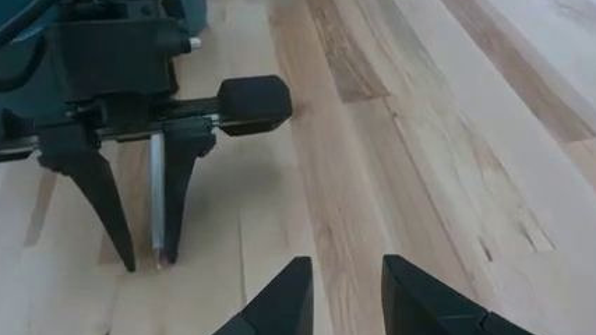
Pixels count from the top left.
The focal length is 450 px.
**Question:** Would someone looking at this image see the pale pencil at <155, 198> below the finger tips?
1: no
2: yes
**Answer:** 1

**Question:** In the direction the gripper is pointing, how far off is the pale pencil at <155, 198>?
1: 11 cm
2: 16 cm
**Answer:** 2

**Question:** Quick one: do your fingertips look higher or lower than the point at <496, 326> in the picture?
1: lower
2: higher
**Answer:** 2

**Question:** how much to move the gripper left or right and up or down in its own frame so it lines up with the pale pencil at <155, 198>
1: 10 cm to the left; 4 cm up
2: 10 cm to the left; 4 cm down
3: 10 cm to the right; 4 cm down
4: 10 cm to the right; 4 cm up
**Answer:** 2

